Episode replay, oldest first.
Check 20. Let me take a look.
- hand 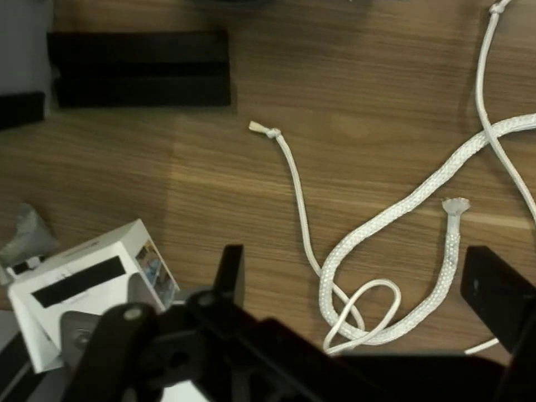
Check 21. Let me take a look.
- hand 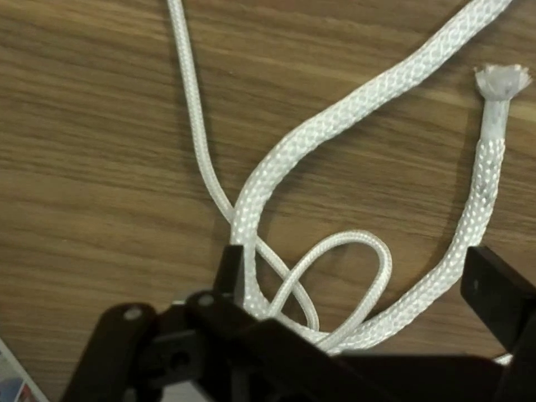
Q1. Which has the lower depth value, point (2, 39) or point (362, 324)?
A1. Point (2, 39)

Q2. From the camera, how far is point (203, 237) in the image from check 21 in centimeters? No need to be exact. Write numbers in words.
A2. Twenty-two centimetres

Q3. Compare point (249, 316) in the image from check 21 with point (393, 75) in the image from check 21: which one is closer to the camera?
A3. Point (249, 316) in the image from check 21

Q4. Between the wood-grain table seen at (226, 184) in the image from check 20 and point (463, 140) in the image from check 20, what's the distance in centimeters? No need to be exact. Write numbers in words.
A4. Twenty-four centimetres

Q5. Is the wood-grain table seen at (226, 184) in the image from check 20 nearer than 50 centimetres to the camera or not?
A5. Yes

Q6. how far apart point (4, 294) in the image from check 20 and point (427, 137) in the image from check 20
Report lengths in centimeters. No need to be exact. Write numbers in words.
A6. Forty-seven centimetres

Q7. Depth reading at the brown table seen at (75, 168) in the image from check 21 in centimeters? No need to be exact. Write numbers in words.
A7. Twenty-one centimetres

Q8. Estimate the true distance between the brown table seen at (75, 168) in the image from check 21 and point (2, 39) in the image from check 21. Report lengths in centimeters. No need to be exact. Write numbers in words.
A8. Six centimetres

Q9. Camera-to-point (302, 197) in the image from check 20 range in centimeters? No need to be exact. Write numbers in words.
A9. Forty-one centimetres

